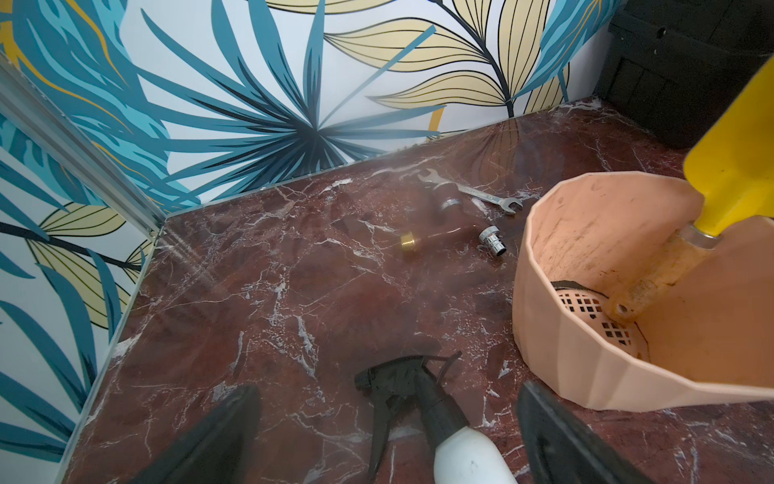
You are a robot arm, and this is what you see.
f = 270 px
- Assuming the fingertips can cover 10 cm in a straight line, is the peach faceted pot at pixel (x=694, y=355) close enough for them to reach? (Y/N)
- N
- From the camera's view, to reach the wrench at pixel (x=514, y=200), which way must the peach faceted pot at pixel (x=694, y=355) travel horizontally?
- left
- Destination is the wrench at pixel (x=514, y=200). Moving the peach faceted pot at pixel (x=694, y=355) there: closer to the camera or farther from the camera?
- farther
- From the peach faceted pot at pixel (x=694, y=355), is the wrench at pixel (x=514, y=200) down or up in the frame?
- up
